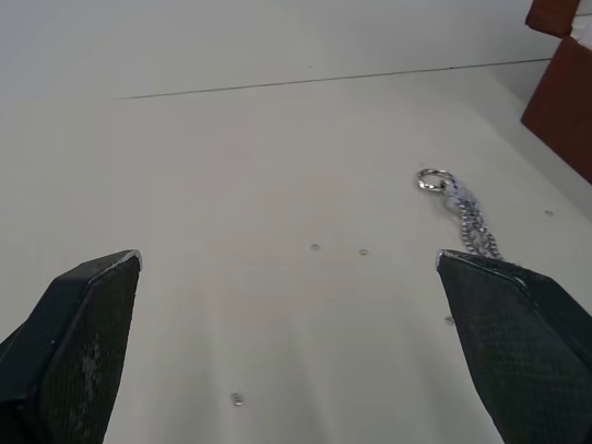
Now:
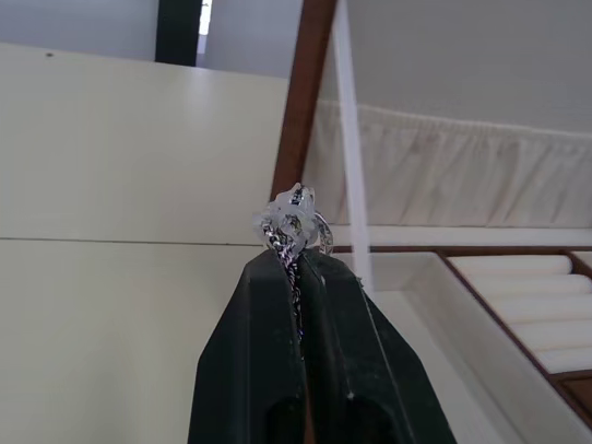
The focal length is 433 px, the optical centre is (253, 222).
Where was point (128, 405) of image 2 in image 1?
[449, 175]
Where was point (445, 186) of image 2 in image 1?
out of view
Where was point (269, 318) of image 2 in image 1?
on the gripper
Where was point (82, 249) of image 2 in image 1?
[334, 86]
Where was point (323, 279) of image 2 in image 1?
on the gripper
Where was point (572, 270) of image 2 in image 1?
out of view
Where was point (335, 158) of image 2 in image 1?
out of view
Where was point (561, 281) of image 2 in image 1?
out of view
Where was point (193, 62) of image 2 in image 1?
out of view
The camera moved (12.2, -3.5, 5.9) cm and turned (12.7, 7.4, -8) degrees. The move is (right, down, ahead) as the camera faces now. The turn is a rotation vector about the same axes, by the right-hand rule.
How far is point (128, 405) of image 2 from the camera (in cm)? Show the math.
In image 1: (449, 175)
Lens distortion: small
Corrected for the turn = (449, 175) rotated by (-12.7, -7.4, 8) degrees = (384, 294)
Shift in x = 384 − 128 = 256 px
Pixels from centre = 384 − 253 = 131 px
Depth = (focal length × move right − pixels from centre × move ahead) ÷ shift = (433 × 12.2 − 131 × 5.9) ÷ 256 = (5282.6 − 772.9) ÷ 256 = 4509.7 ÷ 256 = 17.6 cm
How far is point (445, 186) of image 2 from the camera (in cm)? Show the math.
In image 1: out of view, so can't triangulate
Depth by eye ≈ 24.0 cm
